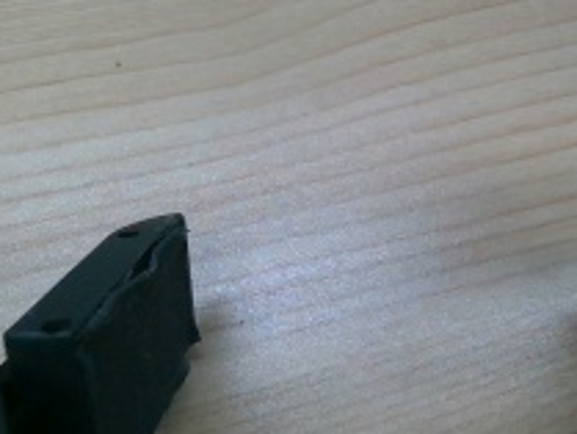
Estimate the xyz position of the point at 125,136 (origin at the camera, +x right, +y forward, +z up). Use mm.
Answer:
(-34, 129, 17)

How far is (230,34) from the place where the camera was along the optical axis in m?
0.14

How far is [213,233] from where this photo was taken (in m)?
0.12

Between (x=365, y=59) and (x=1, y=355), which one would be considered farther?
(x=365, y=59)

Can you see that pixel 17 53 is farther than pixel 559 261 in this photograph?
Yes

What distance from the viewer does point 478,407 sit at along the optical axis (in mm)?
96

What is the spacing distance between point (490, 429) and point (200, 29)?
4.20 inches

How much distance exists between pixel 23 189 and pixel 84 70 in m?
0.03

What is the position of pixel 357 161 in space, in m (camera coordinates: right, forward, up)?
(0.014, 0.122, 0.011)

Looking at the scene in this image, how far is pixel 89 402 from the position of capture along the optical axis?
64mm

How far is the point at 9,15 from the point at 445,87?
0.344ft

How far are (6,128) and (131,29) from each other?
3.6 centimetres

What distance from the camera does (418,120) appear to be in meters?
0.12

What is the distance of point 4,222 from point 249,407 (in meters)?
0.06

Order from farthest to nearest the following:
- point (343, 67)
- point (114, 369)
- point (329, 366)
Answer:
point (343, 67) > point (329, 366) > point (114, 369)

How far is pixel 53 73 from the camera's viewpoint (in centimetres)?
13.9

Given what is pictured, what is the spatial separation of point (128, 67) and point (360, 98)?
5.3 centimetres

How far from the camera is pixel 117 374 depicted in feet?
0.23

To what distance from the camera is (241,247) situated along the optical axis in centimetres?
11.4

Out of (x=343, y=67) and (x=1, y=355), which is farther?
(x=343, y=67)

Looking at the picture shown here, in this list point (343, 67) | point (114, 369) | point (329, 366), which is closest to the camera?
point (114, 369)

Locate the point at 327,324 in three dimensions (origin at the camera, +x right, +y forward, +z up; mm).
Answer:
(7, 105, -19)

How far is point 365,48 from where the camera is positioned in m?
0.14
